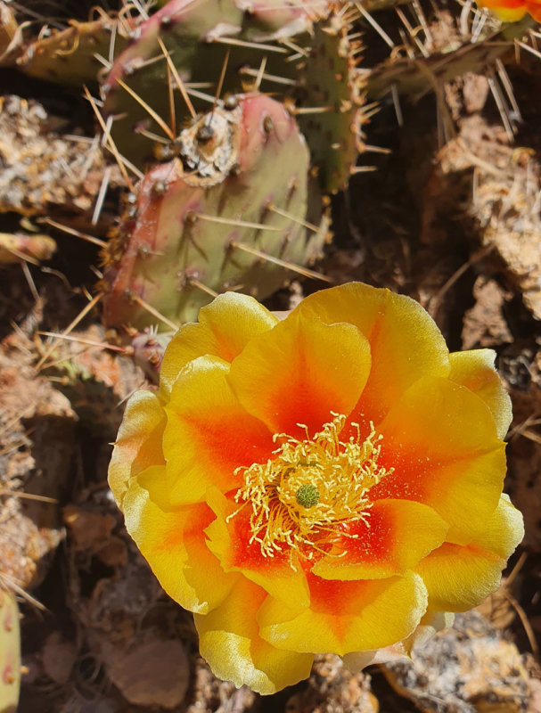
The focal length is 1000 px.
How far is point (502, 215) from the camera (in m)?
0.270
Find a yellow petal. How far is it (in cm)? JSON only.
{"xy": [347, 615], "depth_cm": 18.4}
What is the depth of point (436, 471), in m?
0.190
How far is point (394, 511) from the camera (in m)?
0.191
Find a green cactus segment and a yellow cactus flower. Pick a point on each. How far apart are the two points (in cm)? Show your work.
Green cactus segment: at (214, 217), depth ≈ 22.2 cm
Yellow cactus flower: at (319, 482), depth ≈ 20.1 cm
Offset in the image plane ≈ 6.0 cm
Depth offset = 22.2 - 20.1 = 2.1 cm
Total distance = √(offset in the image plane² + depth offset²) = √(6.0² + 2.1²) = 6.4 cm
